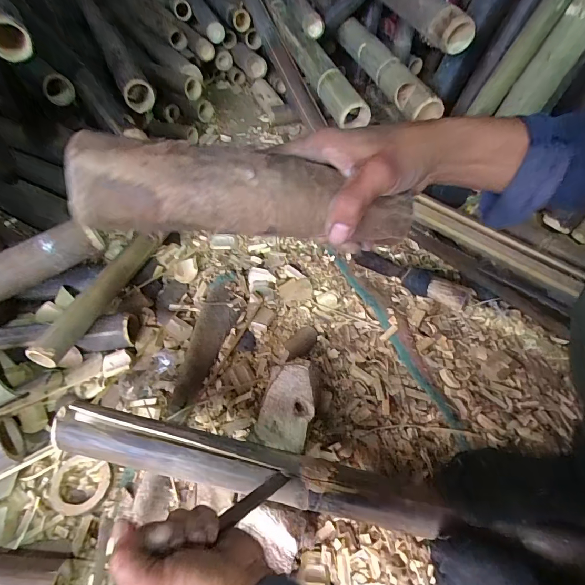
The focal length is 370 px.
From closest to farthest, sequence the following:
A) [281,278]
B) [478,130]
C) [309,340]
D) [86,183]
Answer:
1. [86,183]
2. [478,130]
3. [309,340]
4. [281,278]

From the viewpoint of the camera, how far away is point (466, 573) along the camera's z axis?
0.38 meters

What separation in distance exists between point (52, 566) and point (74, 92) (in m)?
0.95

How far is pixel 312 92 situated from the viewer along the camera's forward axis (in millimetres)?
1033

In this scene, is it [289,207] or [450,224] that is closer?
[289,207]

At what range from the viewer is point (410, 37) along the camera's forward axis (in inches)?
36.62

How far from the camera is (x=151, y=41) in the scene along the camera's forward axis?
1.19 metres

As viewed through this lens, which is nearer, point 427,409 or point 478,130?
point 478,130

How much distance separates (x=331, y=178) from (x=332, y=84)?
0.71 metres

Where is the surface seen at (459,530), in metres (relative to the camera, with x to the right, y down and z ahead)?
(0.178, 0.253, 0.391)

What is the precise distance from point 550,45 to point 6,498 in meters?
1.08

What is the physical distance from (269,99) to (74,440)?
0.99 meters

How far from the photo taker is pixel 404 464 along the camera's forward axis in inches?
19.26

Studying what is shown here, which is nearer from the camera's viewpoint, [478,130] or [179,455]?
[478,130]

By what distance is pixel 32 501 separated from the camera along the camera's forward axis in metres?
0.47

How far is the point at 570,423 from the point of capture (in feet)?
1.73

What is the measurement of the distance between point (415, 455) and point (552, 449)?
7.62 inches

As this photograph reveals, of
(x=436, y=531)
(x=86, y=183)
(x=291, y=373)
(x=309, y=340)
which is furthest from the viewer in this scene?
(x=309, y=340)

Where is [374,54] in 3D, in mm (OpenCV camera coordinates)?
(200, -581, 896)

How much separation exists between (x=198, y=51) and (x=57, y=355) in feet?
3.36

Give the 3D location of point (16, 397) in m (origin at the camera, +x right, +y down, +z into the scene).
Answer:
(-0.402, 0.153, 0.534)

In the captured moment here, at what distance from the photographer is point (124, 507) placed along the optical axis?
46.3 centimetres

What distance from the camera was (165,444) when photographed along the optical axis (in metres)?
0.42
